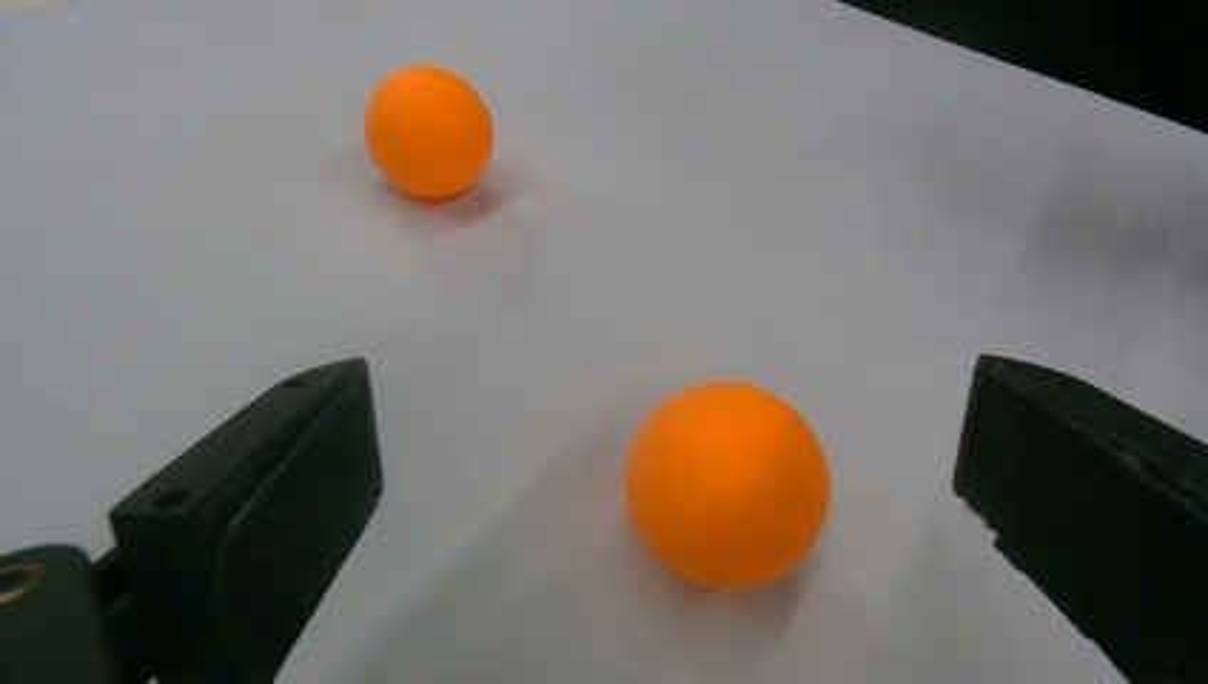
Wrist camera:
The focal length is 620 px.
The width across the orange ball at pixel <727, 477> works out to 0.037 m.
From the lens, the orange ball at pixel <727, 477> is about 0.108 m away.
